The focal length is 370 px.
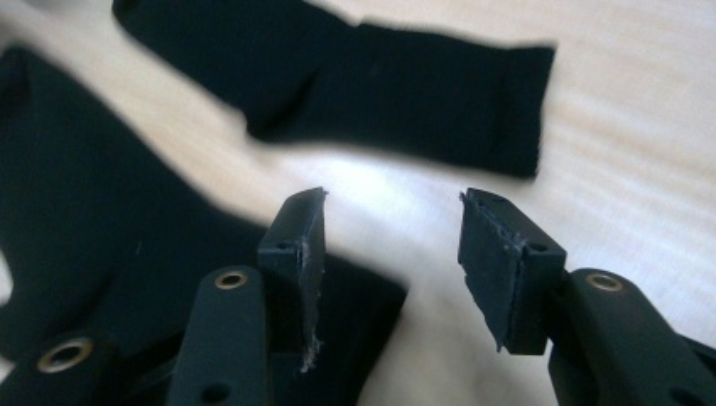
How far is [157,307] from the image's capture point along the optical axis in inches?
5.31

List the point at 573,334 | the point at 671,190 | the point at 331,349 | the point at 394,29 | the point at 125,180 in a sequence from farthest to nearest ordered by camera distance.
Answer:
the point at 394,29, the point at 125,180, the point at 671,190, the point at 331,349, the point at 573,334

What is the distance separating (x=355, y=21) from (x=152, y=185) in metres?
0.14

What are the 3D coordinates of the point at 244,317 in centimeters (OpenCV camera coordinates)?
(-1.8, 1.8, 5.9)

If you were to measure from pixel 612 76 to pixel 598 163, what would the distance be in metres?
0.05

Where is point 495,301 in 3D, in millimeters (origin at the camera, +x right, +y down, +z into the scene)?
(31, 22, 81)

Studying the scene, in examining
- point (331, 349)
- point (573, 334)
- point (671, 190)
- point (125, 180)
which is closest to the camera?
point (573, 334)

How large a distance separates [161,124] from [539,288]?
0.19 m

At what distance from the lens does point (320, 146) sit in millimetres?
169

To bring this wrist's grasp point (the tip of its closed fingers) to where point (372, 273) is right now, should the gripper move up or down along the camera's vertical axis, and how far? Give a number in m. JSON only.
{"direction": "down", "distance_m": 0.020}

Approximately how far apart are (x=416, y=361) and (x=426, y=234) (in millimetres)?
47

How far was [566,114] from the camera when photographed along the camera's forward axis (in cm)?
16.2

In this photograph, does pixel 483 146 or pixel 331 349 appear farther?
pixel 483 146

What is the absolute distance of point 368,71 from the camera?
18.1 centimetres

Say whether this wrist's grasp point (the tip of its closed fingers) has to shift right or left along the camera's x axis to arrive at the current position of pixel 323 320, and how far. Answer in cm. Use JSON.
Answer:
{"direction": "left", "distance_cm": 2.0}

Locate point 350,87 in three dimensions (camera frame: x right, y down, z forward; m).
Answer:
(-0.003, -0.056, 0.177)

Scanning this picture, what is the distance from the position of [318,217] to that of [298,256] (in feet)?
0.07

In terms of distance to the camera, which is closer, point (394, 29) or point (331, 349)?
point (331, 349)

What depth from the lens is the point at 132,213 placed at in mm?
159

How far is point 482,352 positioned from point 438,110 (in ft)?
0.34

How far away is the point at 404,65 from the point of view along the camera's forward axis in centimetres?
18.1

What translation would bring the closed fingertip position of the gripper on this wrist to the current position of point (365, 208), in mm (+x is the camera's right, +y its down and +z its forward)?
(-5, -4, 41)

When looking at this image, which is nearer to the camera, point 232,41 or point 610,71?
point 610,71

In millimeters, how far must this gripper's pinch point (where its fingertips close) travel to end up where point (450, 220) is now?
44

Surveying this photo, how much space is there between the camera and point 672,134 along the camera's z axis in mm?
152

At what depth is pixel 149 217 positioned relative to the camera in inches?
6.20

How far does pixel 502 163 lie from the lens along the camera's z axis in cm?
15.3
